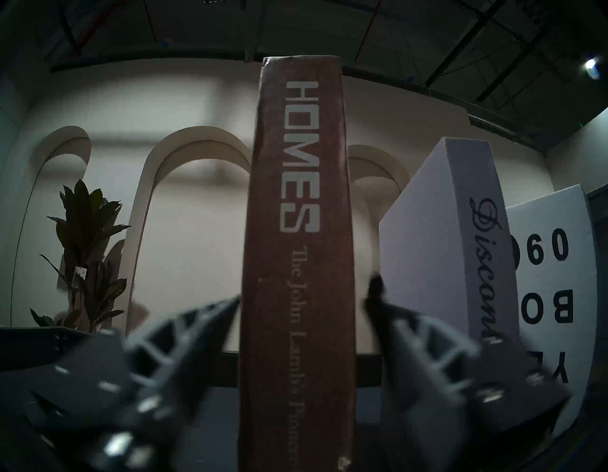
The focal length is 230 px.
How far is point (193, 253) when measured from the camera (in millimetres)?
1631

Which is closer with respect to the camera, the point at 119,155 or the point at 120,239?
the point at 120,239

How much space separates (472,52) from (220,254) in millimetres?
4898

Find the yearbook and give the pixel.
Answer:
(552, 270)

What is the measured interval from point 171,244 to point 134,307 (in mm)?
511

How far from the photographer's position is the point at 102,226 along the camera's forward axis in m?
1.27

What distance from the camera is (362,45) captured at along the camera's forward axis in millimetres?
3247

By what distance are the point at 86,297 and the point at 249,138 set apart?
4.974 ft

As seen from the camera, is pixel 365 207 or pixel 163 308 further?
pixel 365 207

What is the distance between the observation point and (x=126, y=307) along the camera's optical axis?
4.740 ft

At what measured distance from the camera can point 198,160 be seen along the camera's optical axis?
1813mm

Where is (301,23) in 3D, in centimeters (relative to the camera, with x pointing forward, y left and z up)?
(298.2, -0.4, 319.4)

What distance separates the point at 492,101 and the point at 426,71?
1318mm

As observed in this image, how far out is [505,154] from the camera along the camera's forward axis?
2.44 metres

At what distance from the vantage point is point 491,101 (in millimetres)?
2856

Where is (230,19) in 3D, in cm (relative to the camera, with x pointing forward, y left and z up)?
(289.1, 106.1, 326.3)

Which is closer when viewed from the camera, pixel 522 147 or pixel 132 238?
pixel 132 238

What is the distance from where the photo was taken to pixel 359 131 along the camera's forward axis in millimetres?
1885
